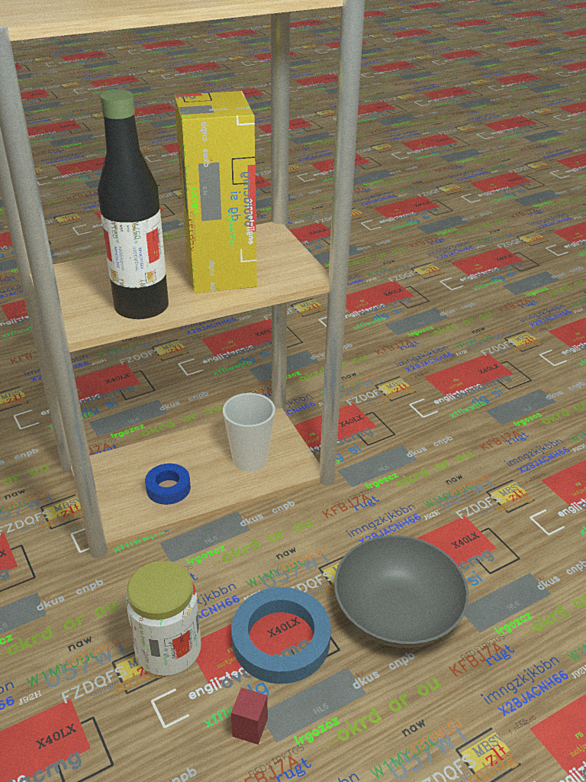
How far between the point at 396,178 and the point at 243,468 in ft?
3.432

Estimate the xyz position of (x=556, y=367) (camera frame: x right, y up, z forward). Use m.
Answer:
(0.438, 0.039, 1.373)

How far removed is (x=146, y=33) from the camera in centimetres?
284.0

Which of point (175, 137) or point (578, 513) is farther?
point (175, 137)

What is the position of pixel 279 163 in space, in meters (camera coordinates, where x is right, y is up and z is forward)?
(-0.016, 0.281, 1.019)

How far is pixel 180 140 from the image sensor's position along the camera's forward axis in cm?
85.9

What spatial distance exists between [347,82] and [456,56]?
2.094m

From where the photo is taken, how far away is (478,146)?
2104mm

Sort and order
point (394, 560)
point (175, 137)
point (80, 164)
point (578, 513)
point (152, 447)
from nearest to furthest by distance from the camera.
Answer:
1. point (394, 560)
2. point (578, 513)
3. point (152, 447)
4. point (80, 164)
5. point (175, 137)

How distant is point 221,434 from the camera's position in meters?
1.216

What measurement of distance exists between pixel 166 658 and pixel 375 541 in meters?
0.288

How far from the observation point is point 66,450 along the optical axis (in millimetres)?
1139

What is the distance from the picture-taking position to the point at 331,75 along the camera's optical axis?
252.1cm

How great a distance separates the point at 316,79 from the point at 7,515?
1.827 m

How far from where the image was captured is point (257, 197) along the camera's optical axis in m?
1.857

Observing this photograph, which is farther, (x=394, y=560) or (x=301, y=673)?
(x=394, y=560)

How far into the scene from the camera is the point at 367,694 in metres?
0.903
